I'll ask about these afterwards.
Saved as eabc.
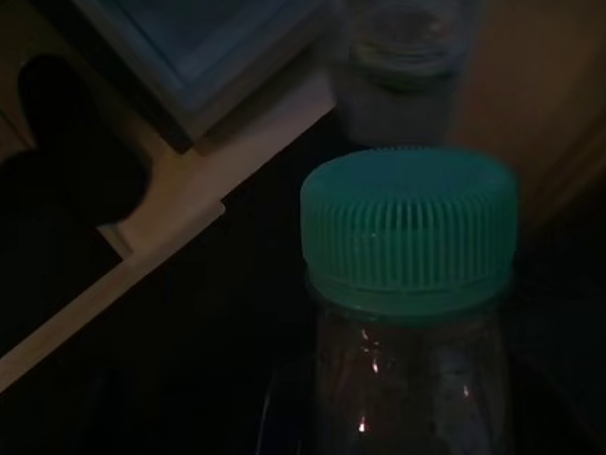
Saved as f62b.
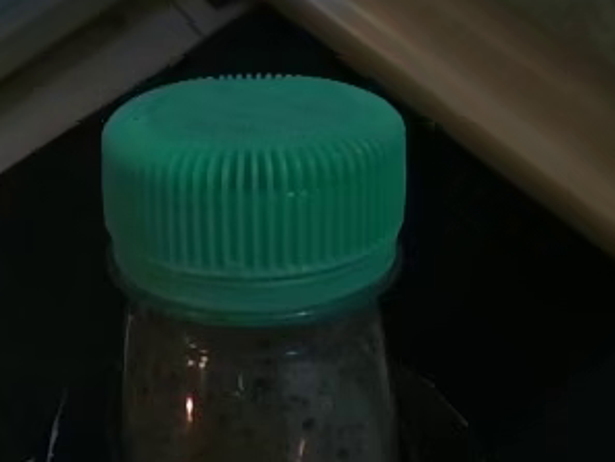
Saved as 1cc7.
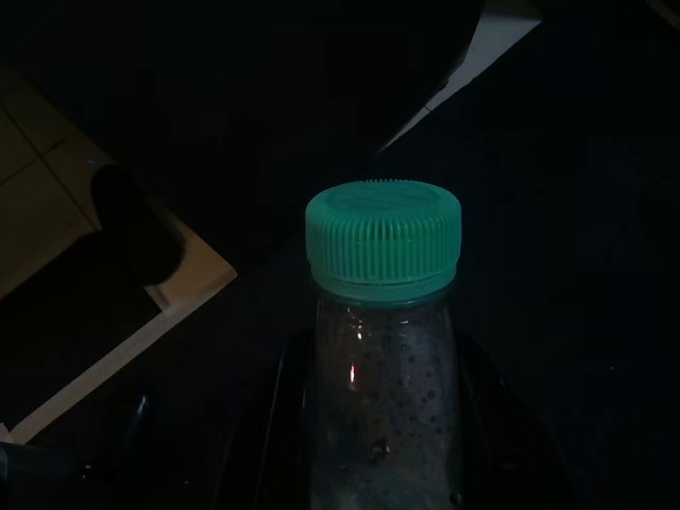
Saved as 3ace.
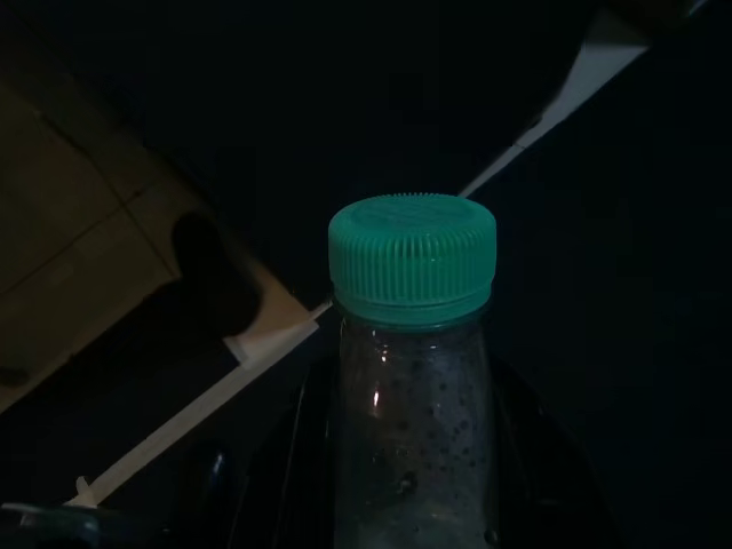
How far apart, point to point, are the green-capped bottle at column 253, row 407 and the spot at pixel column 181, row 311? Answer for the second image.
Around 11 millimeters
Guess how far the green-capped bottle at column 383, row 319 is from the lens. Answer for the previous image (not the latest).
Around 72 millimeters
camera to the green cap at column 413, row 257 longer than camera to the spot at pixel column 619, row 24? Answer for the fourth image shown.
No
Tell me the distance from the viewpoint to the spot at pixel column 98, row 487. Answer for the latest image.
Around 650 millimeters
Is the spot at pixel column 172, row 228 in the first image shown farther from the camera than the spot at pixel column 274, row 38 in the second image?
No
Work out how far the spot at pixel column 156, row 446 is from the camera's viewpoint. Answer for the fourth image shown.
Around 655 millimeters
